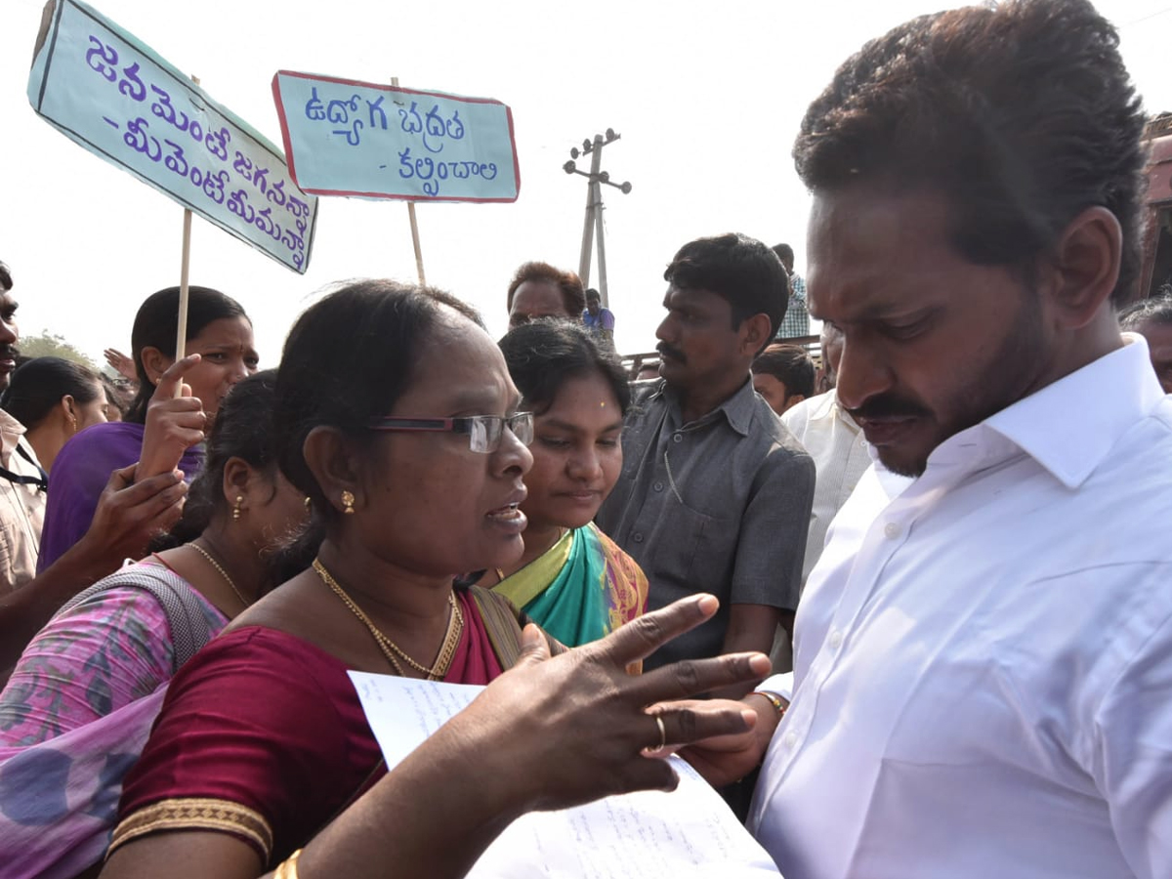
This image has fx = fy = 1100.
<question>If I drew a straight line from the protest placard at [395, 141] to the black-framed eyeglasses at [469, 426], how long would it be? Answer in a sentence.</question>
<answer>The distance from the protest placard at [395, 141] to the black-framed eyeglasses at [469, 426] is 0.963 meters.</answer>
<question>From the camera, how far is the gold necklace at [392, 645]? Answer in a sentence.</question>
<answer>The picture puts the gold necklace at [392, 645] at a depth of 0.963 meters.</answer>
<question>Order the black-framed eyeglasses at [469, 426] and the protest placard at [395, 141] by distance to the camera: which is closest? Answer in a sentence.</question>
<answer>Between the black-framed eyeglasses at [469, 426] and the protest placard at [395, 141], the one closer to the camera is the black-framed eyeglasses.</answer>
<question>Of pixel [476, 461] and pixel [1015, 219], which sits deeper in the scene? Answer in a sentence.</question>
<answer>Of pixel [476, 461] and pixel [1015, 219], the more distant from the viewpoint is pixel [476, 461].</answer>
<question>Find the depth of pixel [685, 307]. Answer in a sentence.</question>
<answer>Looking through the camera, pixel [685, 307] is about 1.652 meters away.</answer>
<question>If you measured straight from pixel [685, 307] to the gold necklace at [392, 645] with a ruler, what would you get? Answer in a sentence.</question>
<answer>The vector from pixel [685, 307] to the gold necklace at [392, 645] has a length of 0.847 meters.</answer>
<question>the depth at pixel [951, 745]? Answer in a sentence.</question>
<answer>Looking through the camera, pixel [951, 745] is about 0.750 meters away.</answer>
<question>Using depth, how far is pixel [951, 745] from pixel [476, 461]? Answer in a sentence.</question>
<answer>The estimated distance from pixel [476, 461] to pixel [951, 745] is 0.457 meters.</answer>
